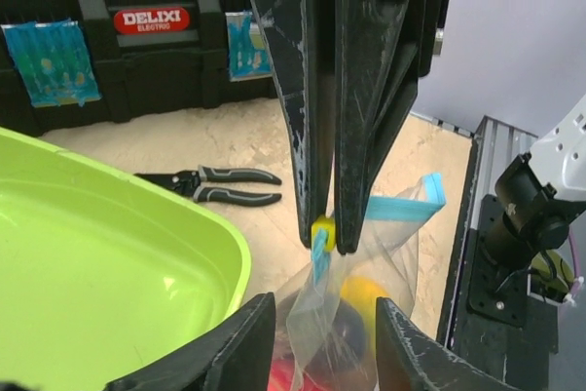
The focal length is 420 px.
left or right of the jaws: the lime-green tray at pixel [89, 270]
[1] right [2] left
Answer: 2
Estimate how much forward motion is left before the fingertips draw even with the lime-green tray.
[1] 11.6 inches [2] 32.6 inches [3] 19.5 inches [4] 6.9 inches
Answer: 4
